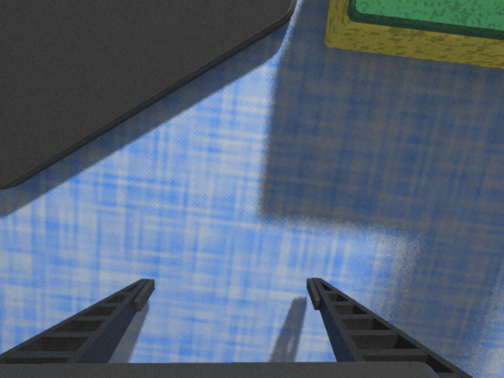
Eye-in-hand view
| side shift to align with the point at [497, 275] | right 5 inches |
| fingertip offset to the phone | left 2 inches, up 4 inches, back 0 inches |
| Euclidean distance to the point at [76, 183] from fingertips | 3 inches |
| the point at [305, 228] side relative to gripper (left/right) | right |
